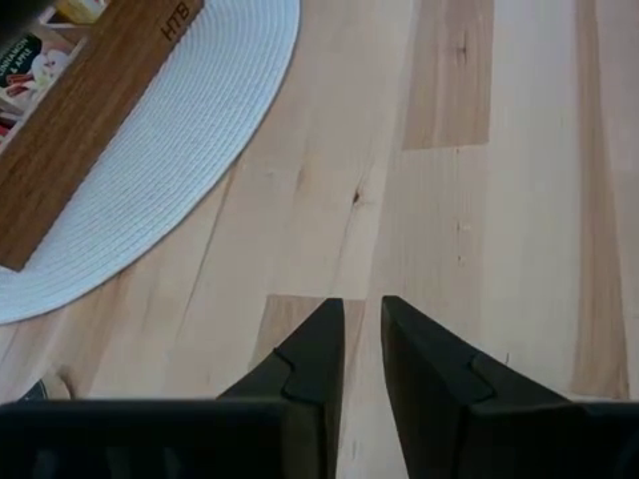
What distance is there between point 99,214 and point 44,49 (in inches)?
5.37

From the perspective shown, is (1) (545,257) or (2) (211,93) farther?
(2) (211,93)

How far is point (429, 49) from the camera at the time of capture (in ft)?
0.745

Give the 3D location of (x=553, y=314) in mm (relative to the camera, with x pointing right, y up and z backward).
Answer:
(82, -26, -148)

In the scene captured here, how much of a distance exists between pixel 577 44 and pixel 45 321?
0.312 metres

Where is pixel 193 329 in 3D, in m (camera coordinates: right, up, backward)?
(-0.060, -0.043, -0.205)

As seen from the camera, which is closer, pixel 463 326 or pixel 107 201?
pixel 463 326

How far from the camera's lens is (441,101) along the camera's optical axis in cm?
20.9

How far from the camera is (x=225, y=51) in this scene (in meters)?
0.297

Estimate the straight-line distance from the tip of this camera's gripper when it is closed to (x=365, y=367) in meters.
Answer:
0.064

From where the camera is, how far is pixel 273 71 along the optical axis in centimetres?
26.7

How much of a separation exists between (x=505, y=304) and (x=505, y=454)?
119 millimetres

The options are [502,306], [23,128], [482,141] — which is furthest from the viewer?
[23,128]

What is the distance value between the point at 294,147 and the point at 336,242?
6.6 centimetres

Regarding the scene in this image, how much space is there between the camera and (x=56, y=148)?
10.82 inches

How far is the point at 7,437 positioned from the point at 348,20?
0.278 m

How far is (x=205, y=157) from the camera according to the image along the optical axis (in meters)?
0.256

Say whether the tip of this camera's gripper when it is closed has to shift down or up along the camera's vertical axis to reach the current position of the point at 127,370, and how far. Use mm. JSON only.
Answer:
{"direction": "down", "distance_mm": 44}

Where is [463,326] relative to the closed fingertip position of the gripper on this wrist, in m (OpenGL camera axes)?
(0.042, -0.012, -0.049)

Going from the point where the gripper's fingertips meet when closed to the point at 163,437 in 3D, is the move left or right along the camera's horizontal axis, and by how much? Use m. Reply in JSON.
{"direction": "left", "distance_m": 0.024}

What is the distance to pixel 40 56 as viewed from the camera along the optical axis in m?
0.304

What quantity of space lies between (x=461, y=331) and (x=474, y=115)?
10.2 cm

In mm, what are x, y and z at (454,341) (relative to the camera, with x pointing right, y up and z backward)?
(25, -19, -78)

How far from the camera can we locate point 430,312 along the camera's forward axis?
16.5 centimetres

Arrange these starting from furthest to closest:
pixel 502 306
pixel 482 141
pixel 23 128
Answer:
pixel 23 128 > pixel 482 141 > pixel 502 306

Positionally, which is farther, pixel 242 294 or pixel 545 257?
pixel 242 294

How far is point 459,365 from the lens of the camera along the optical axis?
6.8cm
